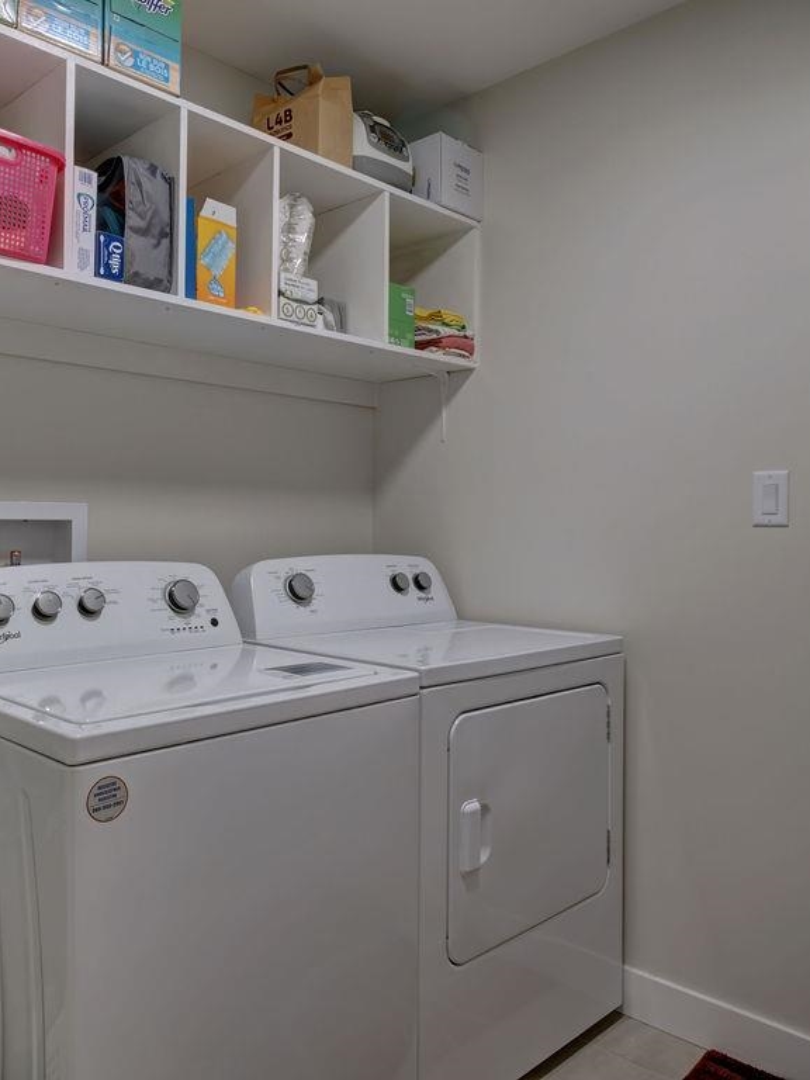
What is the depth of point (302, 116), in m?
1.986
